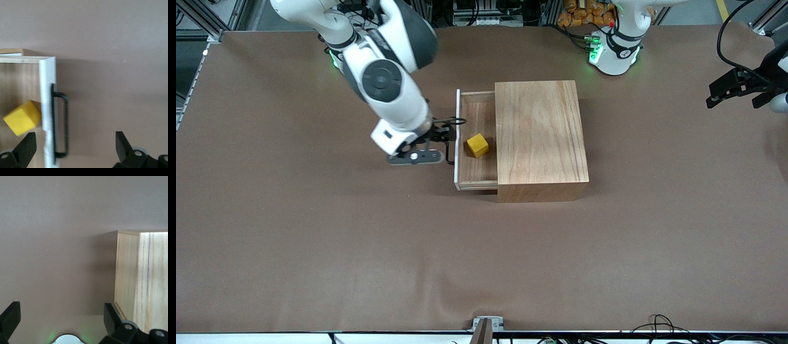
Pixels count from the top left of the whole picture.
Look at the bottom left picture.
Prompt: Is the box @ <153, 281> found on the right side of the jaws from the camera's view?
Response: Yes

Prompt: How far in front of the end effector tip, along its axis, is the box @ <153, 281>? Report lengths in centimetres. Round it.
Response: Around 28 centimetres forward.

